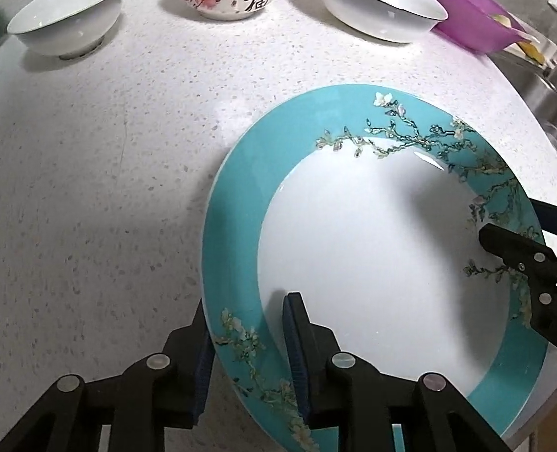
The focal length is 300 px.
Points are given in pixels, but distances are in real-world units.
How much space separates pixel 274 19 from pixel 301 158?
22.5cm

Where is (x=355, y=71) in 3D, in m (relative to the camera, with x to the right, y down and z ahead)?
(0.075, -0.147, 0.258)

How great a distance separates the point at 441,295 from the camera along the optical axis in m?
0.161

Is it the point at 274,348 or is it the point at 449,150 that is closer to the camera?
the point at 274,348

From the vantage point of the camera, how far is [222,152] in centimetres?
19.1

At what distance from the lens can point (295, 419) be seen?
9.6cm

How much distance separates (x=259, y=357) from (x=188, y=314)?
5.1 centimetres

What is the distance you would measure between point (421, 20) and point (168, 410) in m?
0.354

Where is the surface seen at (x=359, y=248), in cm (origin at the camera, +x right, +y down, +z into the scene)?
(4.4, 1.2, 16.2)

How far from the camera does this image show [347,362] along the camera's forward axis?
78mm

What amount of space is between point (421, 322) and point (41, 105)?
0.332 metres

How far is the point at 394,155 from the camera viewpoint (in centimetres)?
18.5

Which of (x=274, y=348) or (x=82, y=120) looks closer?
(x=274, y=348)

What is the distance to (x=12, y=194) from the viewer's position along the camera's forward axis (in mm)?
156

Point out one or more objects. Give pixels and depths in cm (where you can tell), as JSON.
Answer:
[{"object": "small white bowl", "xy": [69, 15]}, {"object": "Chinese character", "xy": [261, 1], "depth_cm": 23.8}]

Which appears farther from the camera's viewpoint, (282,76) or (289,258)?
(282,76)

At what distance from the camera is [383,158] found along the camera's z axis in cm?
18.3

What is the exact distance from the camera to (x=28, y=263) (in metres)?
0.140
